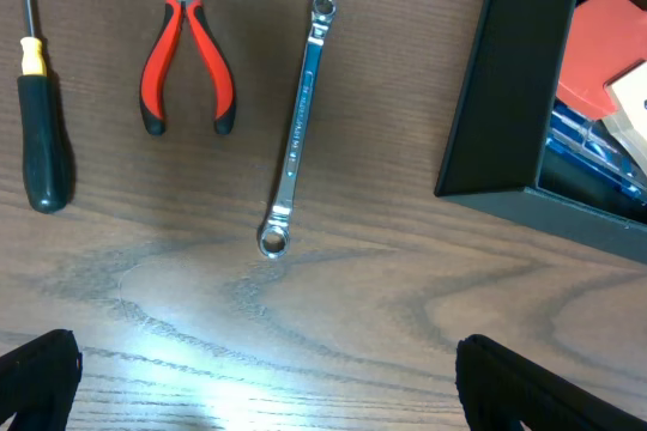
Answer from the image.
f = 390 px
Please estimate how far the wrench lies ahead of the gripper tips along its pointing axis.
The wrench: 138 mm.

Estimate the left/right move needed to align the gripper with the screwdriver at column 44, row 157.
121 mm to the left or so.

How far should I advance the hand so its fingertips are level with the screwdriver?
About 130 mm.

